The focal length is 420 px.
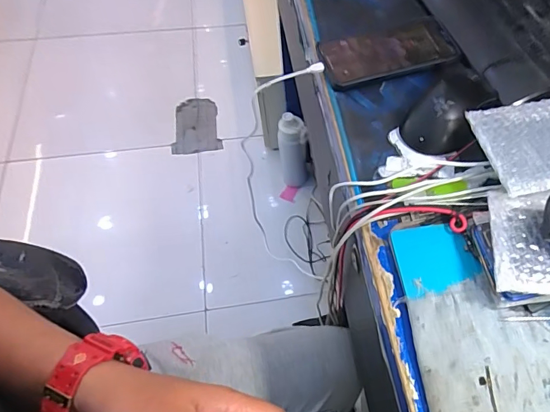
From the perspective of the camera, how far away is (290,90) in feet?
4.042

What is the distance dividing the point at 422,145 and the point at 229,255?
0.936 metres

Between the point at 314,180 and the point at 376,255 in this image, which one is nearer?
the point at 376,255

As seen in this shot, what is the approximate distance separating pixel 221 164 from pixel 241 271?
1.520 feet

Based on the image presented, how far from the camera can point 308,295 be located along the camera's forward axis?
1190mm

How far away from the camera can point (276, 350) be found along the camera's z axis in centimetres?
56.8

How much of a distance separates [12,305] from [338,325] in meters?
0.417

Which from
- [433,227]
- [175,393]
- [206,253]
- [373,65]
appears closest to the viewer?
[175,393]

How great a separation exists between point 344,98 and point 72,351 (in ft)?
1.181

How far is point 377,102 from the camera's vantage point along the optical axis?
0.477 metres

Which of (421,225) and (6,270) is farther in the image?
(6,270)

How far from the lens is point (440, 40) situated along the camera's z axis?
511mm

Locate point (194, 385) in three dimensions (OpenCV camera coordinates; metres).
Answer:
(-0.054, 0.125, 0.293)

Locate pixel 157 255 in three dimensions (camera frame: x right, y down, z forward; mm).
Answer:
(-399, 179, 1542)

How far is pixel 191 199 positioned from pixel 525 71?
1181 millimetres

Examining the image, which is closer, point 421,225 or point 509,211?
point 509,211

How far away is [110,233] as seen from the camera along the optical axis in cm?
156.4

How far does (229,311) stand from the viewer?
120.8 cm

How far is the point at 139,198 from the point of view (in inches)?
61.70

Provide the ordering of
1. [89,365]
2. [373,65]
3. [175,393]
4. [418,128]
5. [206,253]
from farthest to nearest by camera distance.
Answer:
1. [206,253]
2. [373,65]
3. [418,128]
4. [89,365]
5. [175,393]

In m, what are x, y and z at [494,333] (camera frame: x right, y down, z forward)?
(0.181, 0.105, 0.319)

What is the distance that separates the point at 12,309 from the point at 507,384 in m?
0.393

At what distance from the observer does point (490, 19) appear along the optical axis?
1.638 feet
